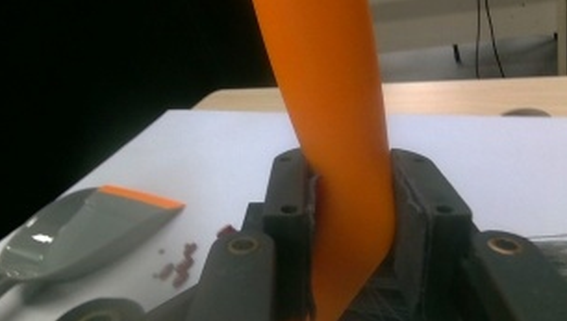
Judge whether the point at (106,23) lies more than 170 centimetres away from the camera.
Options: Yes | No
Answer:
No
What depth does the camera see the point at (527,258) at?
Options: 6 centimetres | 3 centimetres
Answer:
6 centimetres
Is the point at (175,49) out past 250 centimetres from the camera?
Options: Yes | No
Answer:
No
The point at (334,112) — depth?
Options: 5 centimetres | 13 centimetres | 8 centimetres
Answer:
8 centimetres
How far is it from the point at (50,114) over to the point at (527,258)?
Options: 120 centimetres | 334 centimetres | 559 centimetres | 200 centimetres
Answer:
120 centimetres
